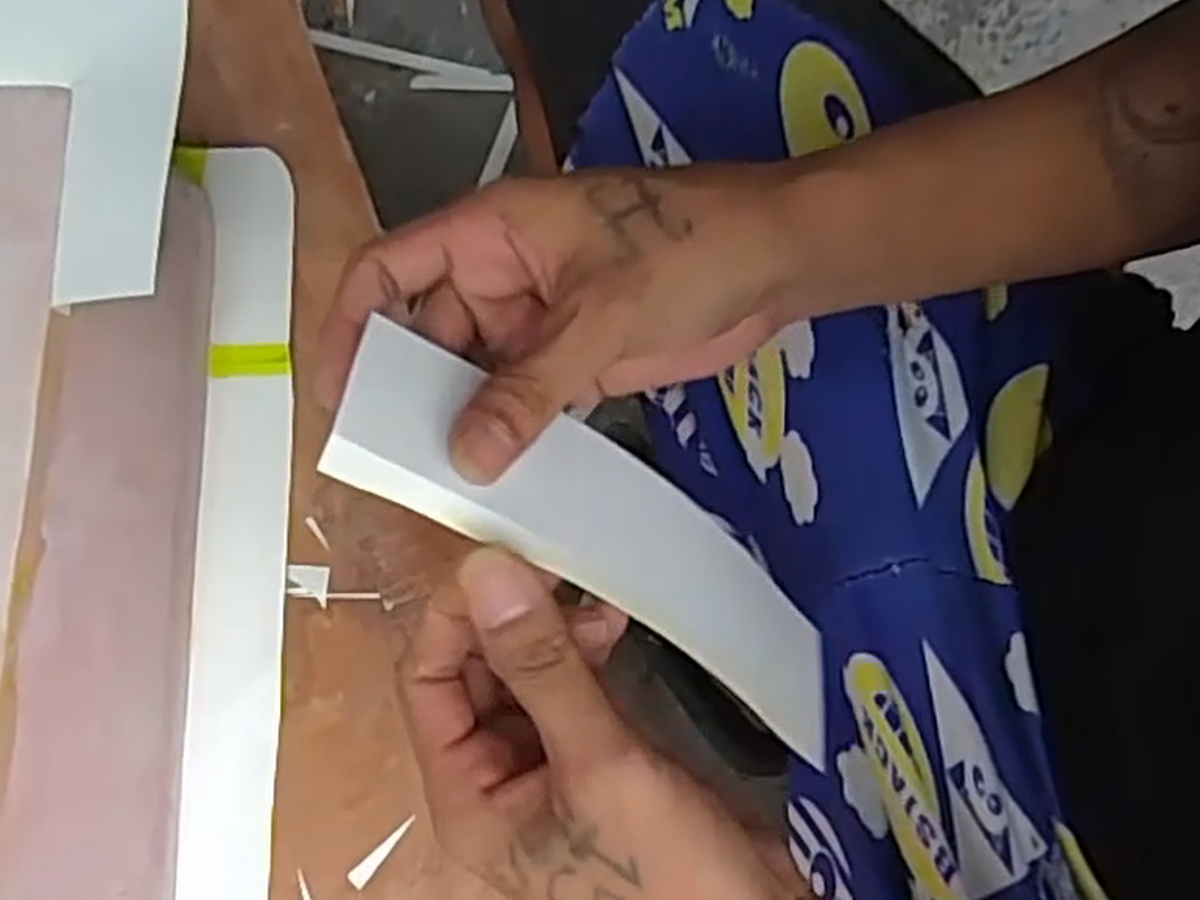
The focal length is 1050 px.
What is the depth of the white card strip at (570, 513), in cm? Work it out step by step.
Endpoints: (345, 383), (823, 668)
Actual span ≈ 17.2 cm
Apparent span = √((823 - 345)² + (668 - 383)²) = 557 px
Depth = focal length · actual span / apparent span = 1050 · 17.2 / 557 = 32.4 cm
